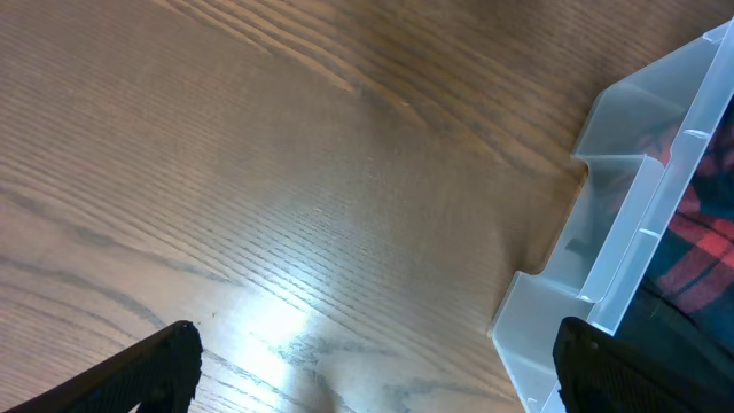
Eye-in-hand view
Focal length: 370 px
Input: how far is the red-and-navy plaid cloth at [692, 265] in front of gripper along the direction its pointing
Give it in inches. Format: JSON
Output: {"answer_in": 5.0}
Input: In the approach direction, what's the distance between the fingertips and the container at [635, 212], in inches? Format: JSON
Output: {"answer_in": 3.9}
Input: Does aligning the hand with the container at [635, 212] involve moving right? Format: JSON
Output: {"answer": true}
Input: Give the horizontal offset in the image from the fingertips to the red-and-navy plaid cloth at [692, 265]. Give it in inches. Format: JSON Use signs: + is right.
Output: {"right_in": 8.2}
